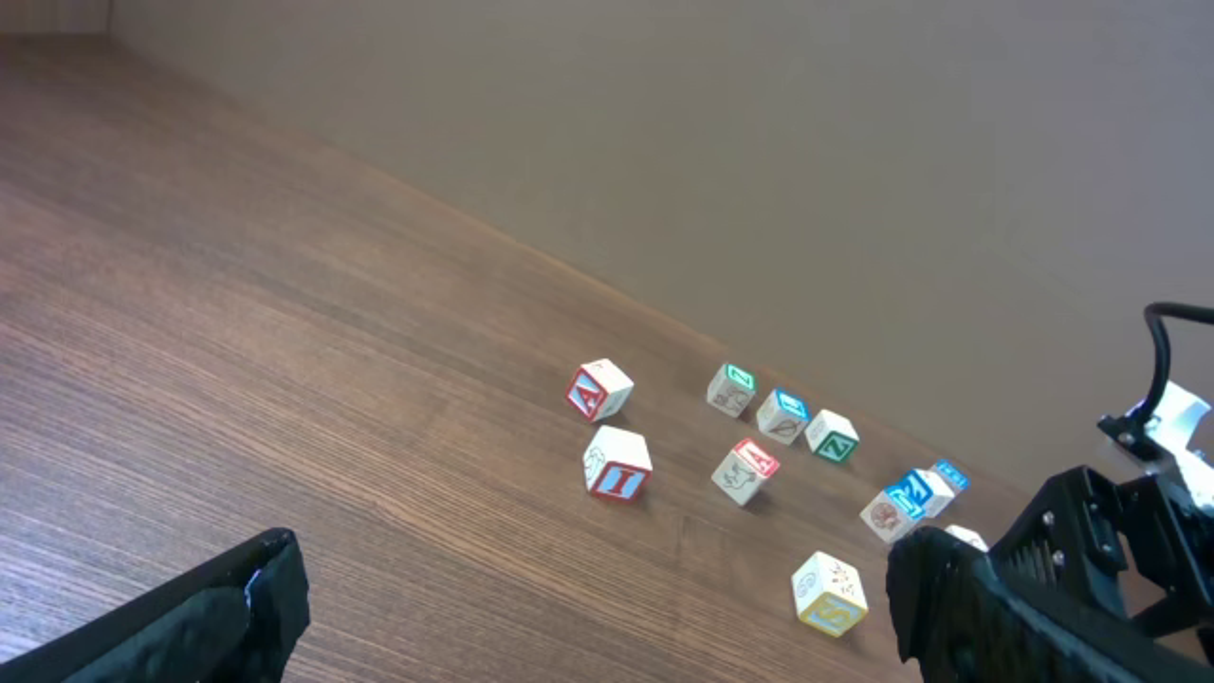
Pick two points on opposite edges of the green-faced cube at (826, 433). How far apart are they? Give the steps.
True size ≈ 4.2 cm
Opposite edges: (809, 425), (855, 448)
Size in pixels = √((855 - 809)² + (448 - 425)²) = 51 px
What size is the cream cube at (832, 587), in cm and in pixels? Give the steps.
True size ≈ 4.1 cm
Opposite edges: (813, 626), (845, 563)
Size in pixels = √((845 - 813)² + (626 - 563)²) = 71 px
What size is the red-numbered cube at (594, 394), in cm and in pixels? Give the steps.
True size ≈ 3.9 cm
Opposite edges: (581, 410), (618, 367)
Size in pixels = √((618 - 581)² + (410 - 367)²) = 57 px
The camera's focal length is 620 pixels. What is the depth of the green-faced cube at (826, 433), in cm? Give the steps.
Distance from the camera = focal length × true size / size in pixels = 620 × 4.2 / 51 = 51.1 cm
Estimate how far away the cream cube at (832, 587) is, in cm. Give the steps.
Distance from the camera = focal length × true size / size in pixels = 620 × 4.1 / 71 = 35.8 cm
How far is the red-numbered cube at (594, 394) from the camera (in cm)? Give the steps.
Distance from the camera = focal length × true size / size in pixels = 620 × 3.9 / 57 = 42.4 cm
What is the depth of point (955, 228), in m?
0.562
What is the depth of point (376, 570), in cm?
26.3
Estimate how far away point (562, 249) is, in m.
0.623
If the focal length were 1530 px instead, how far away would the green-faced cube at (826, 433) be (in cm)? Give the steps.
Distance from the camera = focal length × true size / size in pixels = 1530 × 4.2 / 51 = 126.0 cm
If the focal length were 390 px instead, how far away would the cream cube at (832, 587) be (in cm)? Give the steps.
Distance from the camera = focal length × true size / size in pixels = 390 × 4.1 / 71 = 22.5 cm
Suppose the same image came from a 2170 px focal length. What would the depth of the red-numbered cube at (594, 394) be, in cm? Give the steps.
Distance from the camera = focal length × true size / size in pixels = 2170 × 3.9 / 57 = 148.5 cm
